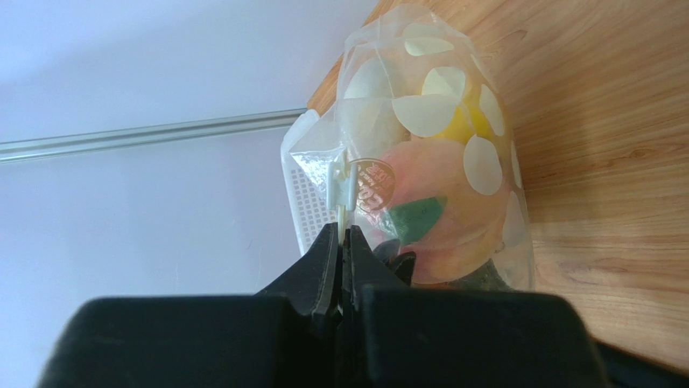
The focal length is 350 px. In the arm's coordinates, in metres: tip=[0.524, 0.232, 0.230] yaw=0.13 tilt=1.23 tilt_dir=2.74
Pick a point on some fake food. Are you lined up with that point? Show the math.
Fake food: at (428, 214)
Going straight down, the gripper lands at: (407, 218)
Offset right in the picture ≈ 0.000 m
Offset up in the picture ≈ 0.000 m
Picture right, in the arm's axes = (cos(yaw), sin(yaw)) = (cos(0.13), sin(0.13)) = (0.992, 0.130)
Picture up, in the arm's axes = (-sin(yaw), cos(yaw)) = (-0.130, 0.992)
Move = offset right × picture right + offset up × picture up = 0.000 × (0.992, 0.130) + 0.000 × (-0.130, 0.992) = (0.000, 0.000) m
Goal = tip + move = (0.524, 0.232) + (0.000, 0.000) = (0.524, 0.232) m
Length of the move = √(0.000² + 0.000²) = 0.000 m
Lined up (within 0.02 m)? 0.000 < 0.02, so yes
